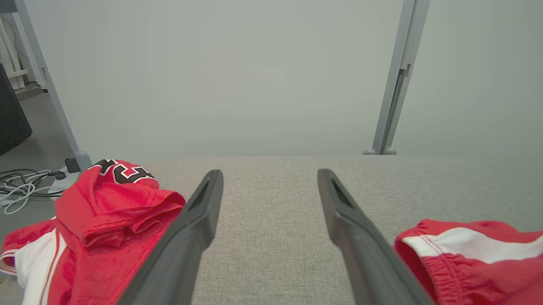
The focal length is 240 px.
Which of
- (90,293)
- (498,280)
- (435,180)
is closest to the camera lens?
(498,280)

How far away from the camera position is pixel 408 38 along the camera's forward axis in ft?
2.083

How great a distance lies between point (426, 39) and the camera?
0.634 m

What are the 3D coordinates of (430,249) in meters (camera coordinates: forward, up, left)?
(0.174, -0.074, -0.122)

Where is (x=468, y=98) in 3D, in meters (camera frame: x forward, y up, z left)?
(0.700, 0.165, -0.600)

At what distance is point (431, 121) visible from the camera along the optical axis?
0.740 m

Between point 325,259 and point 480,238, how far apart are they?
140 mm

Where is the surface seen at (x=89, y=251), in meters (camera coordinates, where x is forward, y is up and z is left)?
(0.215, -0.092, 0.168)

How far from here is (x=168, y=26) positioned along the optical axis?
61.8 centimetres

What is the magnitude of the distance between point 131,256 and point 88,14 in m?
0.672

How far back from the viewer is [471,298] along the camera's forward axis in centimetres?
15.4

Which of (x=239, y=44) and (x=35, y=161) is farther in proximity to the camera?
(x=35, y=161)

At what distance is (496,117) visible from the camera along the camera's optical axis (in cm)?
72.2

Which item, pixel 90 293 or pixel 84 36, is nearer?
pixel 90 293

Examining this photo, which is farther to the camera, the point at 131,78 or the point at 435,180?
the point at 131,78

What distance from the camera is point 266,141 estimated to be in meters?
0.768

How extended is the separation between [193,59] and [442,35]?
67.6 cm

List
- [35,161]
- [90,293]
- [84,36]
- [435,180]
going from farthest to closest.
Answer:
[35,161] > [84,36] > [435,180] > [90,293]

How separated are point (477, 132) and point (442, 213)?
0.651 meters

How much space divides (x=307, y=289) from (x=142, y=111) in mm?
705

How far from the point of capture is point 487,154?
2.571ft

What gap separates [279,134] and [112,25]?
0.534 metres

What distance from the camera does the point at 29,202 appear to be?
0.938 m
